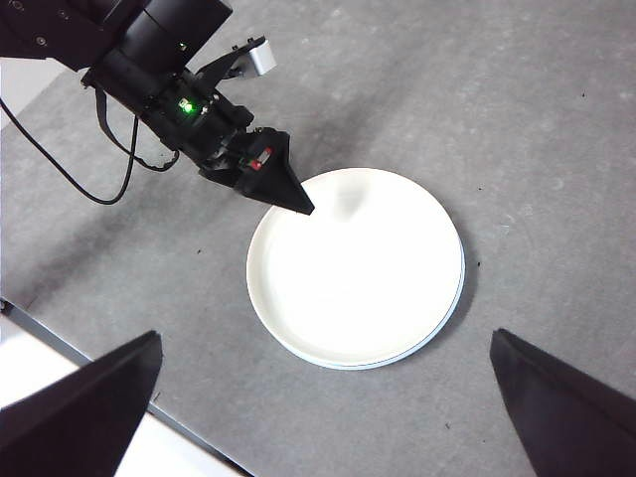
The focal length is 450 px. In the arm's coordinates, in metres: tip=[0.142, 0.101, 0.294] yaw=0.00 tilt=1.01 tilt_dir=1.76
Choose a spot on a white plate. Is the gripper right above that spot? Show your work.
White plate: pixel (355, 266)
Where the gripper would land: below the image
Offset right in the image: about -0.046 m
Offset up in the image: about 0.185 m
Image right, in the arm's axes = (cos(yaw), sin(yaw)) = (cos(0.00), sin(0.00)) = (1.000, 0.000)
Image up, in the arm's axes = (-sin(yaw), cos(yaw)) = (0.000, 1.000)
Move = offset right * image right + offset up * image up = -0.046 * (1.000, 0.000) + 0.185 * (0.000, 1.000) = (-0.046, 0.185) m
New position = tip + move = (0.142, 0.101) + (-0.046, 0.185) = (0.096, 0.286) m
Length of the move = sqrt((-0.046)^2 + 0.185^2) = 0.191 m
Lined up (within 0.02 m)? 0.191 >= 0.02, so no
